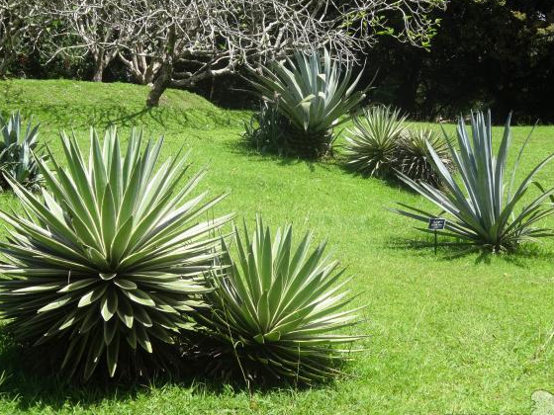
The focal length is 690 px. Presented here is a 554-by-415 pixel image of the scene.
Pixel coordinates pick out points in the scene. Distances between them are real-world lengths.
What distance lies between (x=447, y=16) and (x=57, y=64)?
14.8 m

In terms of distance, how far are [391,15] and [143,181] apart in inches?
891

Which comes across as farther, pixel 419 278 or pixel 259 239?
pixel 419 278

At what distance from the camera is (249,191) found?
11086 millimetres

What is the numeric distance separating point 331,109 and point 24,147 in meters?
6.25

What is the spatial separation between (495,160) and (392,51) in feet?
70.3

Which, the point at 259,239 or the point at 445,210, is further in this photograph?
the point at 445,210

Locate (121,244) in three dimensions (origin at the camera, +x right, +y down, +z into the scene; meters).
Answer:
(-0.97, 0.23, 4.28)

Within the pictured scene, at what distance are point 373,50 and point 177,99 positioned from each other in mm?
13877

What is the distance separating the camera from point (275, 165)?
42.9 feet

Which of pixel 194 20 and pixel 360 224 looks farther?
pixel 194 20

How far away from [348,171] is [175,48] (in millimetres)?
5154

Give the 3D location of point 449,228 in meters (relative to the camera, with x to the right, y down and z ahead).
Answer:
(2.32, 0.29, 9.30)

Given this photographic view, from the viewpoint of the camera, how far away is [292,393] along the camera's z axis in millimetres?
4462

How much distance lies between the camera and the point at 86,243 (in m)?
4.29

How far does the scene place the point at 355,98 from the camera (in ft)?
46.4

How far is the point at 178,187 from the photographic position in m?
10.9

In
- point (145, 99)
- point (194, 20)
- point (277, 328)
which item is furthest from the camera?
point (145, 99)

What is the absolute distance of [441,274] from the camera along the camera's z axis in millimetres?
7871

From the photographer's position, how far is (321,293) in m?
4.76

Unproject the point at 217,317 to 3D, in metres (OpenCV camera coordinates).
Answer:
(-0.40, 0.74, 4.62)

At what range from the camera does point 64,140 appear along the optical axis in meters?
4.61

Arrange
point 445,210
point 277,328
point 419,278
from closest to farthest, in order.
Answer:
point 277,328
point 419,278
point 445,210
